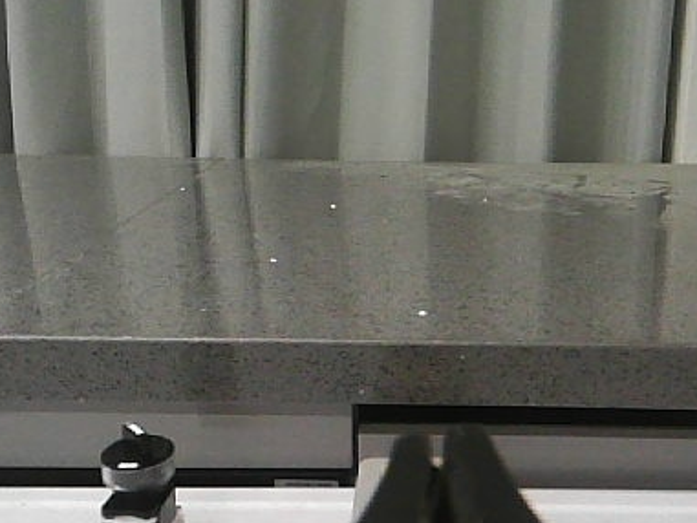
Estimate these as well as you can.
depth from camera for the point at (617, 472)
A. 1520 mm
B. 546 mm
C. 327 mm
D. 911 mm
B
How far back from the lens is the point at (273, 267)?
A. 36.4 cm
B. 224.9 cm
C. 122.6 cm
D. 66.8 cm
D
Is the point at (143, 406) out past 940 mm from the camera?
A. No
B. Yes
A
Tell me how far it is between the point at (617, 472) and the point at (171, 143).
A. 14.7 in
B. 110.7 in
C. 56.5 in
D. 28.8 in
D
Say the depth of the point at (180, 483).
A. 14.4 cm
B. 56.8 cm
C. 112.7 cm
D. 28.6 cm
B
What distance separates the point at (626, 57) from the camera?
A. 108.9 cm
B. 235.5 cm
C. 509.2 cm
A
